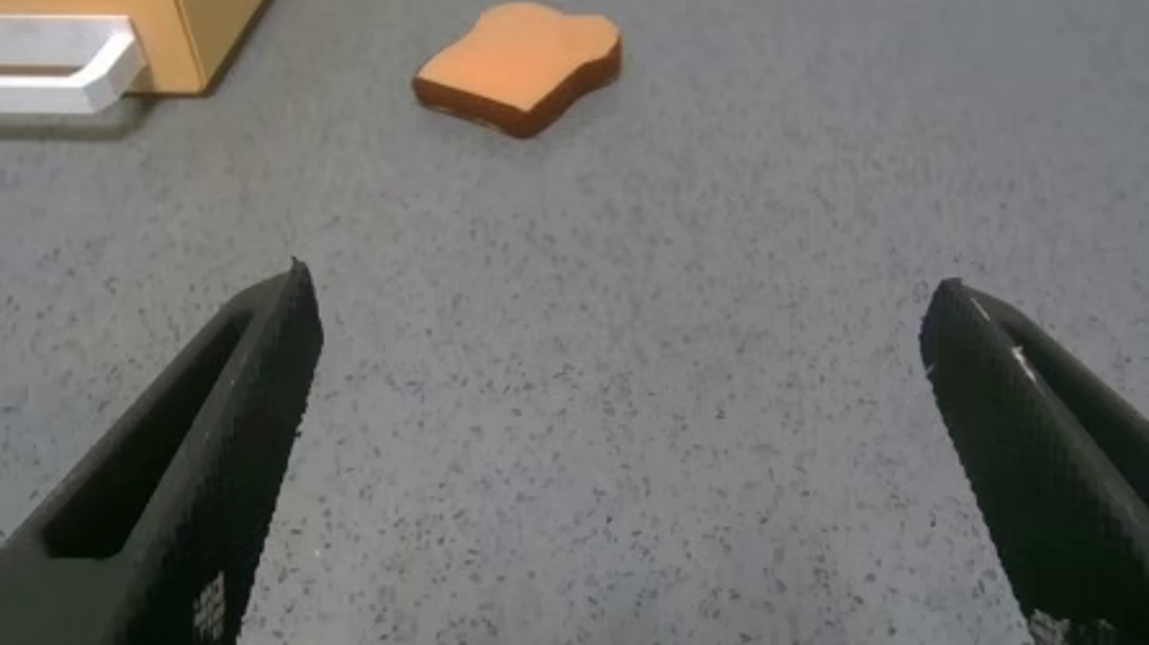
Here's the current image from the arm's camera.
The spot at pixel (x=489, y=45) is 0.9 inches above the work surface.
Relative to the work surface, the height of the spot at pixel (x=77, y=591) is 7.5 inches.
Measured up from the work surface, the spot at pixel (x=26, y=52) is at 1.3 inches.
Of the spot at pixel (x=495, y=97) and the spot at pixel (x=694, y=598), the spot at pixel (x=694, y=598) is lower.
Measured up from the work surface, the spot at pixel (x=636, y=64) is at 0.0 inches.
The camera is 10.1 inches above the work surface.
